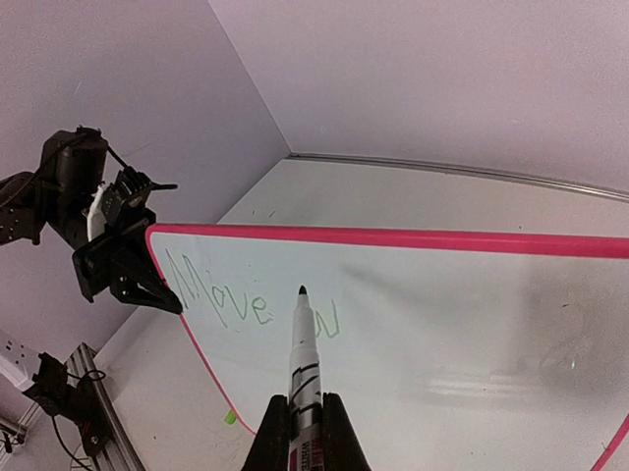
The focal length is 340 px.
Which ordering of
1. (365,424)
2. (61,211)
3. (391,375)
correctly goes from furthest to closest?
(61,211)
(391,375)
(365,424)

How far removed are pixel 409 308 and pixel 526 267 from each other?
0.057 m

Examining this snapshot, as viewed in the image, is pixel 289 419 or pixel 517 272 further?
pixel 517 272

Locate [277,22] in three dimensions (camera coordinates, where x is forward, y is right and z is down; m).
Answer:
(0.615, -0.063, -0.453)

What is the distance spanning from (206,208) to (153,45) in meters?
0.416

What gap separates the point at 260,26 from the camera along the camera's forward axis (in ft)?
2.129

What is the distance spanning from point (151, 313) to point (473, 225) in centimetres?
64.0

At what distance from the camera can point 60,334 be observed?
0.601 m

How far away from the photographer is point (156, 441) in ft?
1.377

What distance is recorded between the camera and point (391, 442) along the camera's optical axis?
0.667 ft

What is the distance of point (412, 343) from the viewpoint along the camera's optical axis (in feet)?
0.511

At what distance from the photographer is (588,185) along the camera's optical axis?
0.413 m

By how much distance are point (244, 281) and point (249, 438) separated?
0.287 metres

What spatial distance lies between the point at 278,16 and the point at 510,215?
0.583m

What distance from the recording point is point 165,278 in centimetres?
28.1

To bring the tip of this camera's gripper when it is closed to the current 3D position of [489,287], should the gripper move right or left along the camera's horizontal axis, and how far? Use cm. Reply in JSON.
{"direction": "right", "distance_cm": 7.0}

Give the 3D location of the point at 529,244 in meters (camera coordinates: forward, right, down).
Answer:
(0.103, 0.079, 0.003)

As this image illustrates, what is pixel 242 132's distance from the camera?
0.832 meters

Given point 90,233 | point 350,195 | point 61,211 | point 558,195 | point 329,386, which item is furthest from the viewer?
point 350,195

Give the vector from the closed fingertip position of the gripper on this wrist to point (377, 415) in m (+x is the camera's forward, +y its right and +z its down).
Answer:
(0.104, 0.044, 0.066)

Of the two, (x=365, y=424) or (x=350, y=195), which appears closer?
(x=365, y=424)

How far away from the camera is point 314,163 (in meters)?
0.813

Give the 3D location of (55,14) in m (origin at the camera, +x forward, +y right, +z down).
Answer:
(0.446, -0.509, -0.450)

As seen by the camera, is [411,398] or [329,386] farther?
[329,386]

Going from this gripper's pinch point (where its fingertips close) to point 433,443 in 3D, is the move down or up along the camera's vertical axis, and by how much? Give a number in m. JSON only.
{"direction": "down", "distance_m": 0.083}

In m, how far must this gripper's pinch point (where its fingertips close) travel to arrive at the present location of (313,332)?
0.028

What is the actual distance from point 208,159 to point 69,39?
440mm
